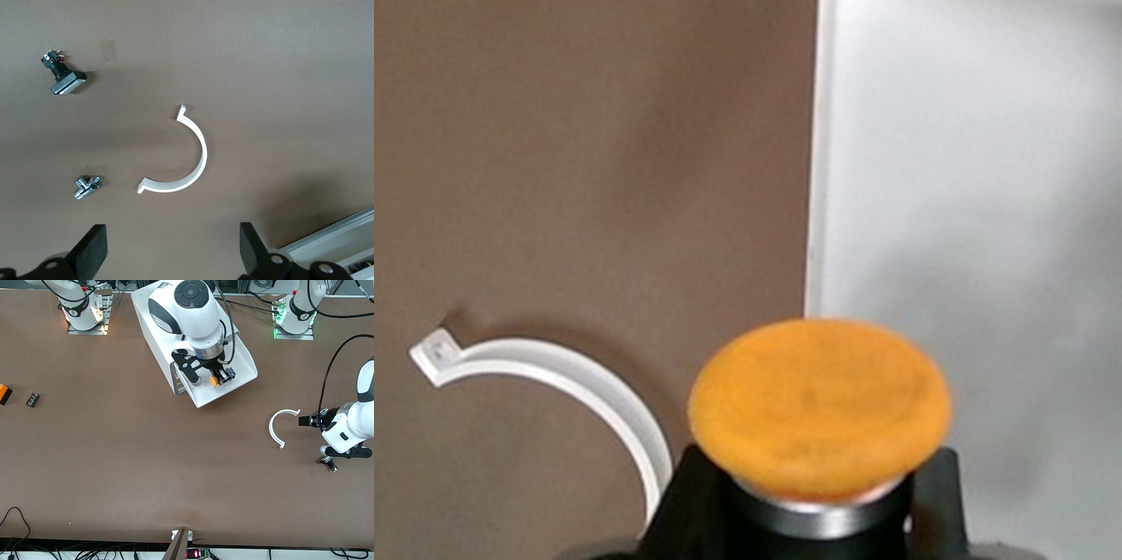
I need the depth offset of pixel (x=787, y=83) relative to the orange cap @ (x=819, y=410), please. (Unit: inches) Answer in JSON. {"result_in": 12.6}
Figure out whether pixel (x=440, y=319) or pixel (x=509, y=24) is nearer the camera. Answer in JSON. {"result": "pixel (x=509, y=24)"}
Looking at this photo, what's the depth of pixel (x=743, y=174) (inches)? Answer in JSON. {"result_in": 19.2}
